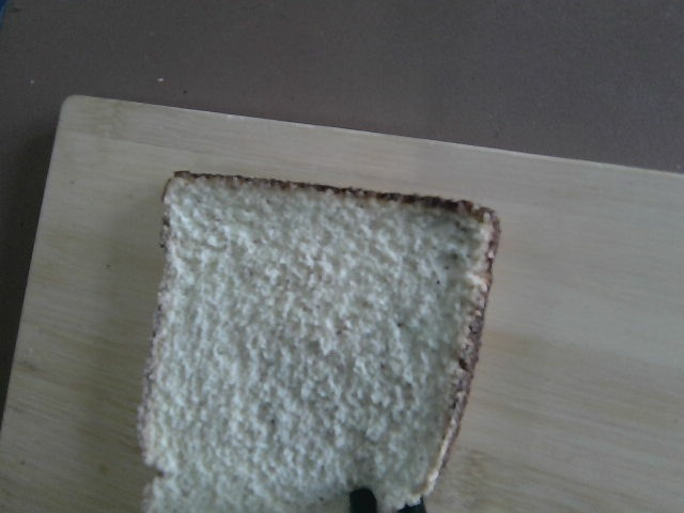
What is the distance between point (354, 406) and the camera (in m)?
0.13

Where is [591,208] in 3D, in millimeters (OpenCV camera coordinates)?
(76, -14, 150)

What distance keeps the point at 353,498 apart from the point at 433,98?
13.1 cm

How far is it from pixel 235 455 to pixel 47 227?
0.419 feet

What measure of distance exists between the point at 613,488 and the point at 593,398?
0.03 m

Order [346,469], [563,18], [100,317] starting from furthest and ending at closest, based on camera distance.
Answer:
[100,317] > [563,18] > [346,469]

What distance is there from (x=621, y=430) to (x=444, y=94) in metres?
0.12

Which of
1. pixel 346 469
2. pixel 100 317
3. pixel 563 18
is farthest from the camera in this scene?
pixel 100 317

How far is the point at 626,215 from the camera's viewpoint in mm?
148

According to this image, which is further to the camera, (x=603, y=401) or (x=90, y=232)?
(x=90, y=232)

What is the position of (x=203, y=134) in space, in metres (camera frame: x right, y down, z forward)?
(-0.053, -0.045, 0.186)

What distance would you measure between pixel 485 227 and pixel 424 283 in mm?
21

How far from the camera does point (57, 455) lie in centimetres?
19.2

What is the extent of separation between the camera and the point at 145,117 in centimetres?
19.2

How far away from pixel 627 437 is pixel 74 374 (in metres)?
0.19

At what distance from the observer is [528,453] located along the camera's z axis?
0.490 feet

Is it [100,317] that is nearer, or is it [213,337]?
[213,337]

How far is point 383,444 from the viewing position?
0.13 m

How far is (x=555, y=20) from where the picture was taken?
0.550 ft

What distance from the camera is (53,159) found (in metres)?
0.20

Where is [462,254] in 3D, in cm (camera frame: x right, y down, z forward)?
(3.0, 0.0, 12.5)

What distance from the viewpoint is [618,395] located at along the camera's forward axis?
14.4cm
